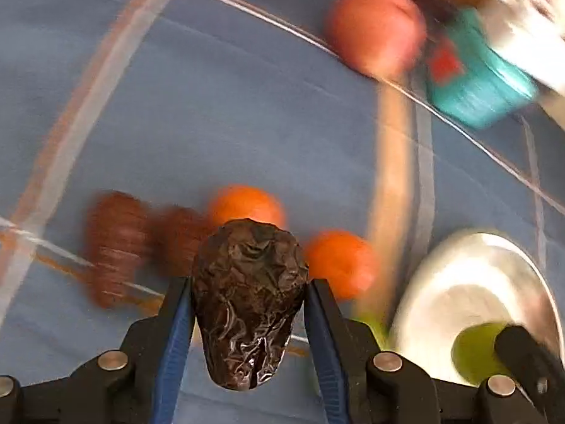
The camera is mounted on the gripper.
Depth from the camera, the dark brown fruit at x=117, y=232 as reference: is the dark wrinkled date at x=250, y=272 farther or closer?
closer
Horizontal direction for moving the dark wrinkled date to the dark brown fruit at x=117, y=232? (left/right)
left
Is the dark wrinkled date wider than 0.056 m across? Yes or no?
no
